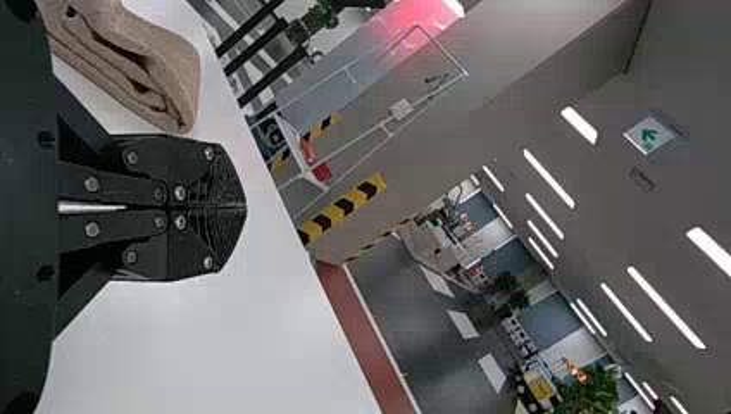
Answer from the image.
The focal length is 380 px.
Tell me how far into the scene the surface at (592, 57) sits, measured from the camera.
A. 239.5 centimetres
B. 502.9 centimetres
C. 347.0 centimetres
A

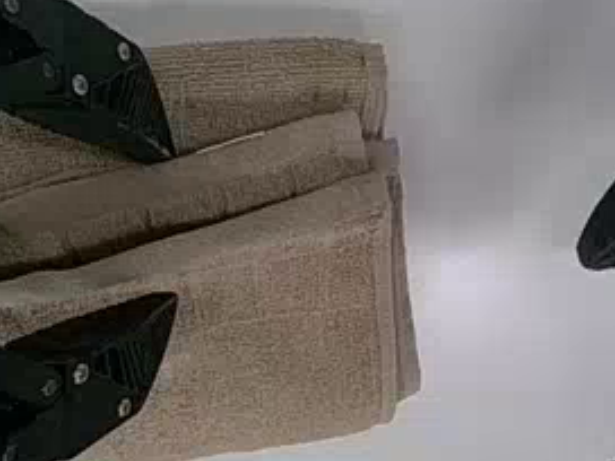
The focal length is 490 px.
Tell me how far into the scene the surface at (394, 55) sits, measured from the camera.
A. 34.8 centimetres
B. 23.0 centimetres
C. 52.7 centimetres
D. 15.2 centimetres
B

